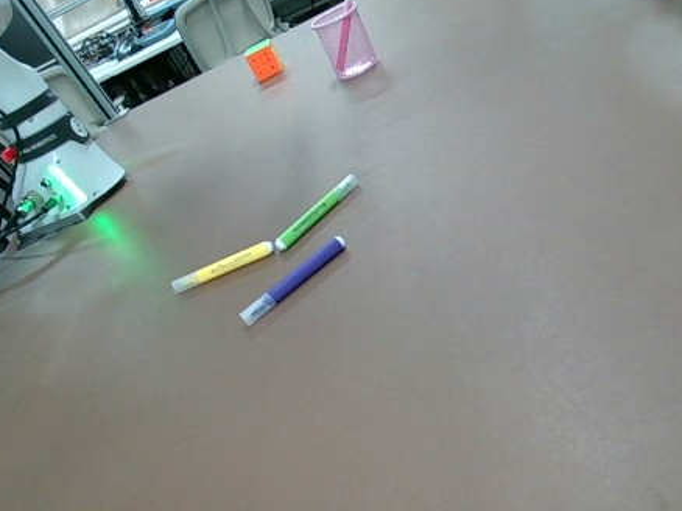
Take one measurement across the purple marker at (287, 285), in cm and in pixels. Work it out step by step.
Real size ≈ 12.8 cm
Opposite edges: (244, 320), (343, 241)
Size in the image = √((343 - 244)² + (320 - 241)²) = 127 px
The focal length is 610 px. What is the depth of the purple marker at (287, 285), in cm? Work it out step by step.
Distance = focal length × real size / size in the image = 610 × 12.8 / 127 = 61.5 cm
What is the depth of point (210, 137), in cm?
115.2
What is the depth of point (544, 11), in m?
0.94
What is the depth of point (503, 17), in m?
0.99
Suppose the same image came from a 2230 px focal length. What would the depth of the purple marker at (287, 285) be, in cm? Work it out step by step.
Distance = focal length × real size / size in the image = 2230 × 12.8 / 127 = 224.8 cm
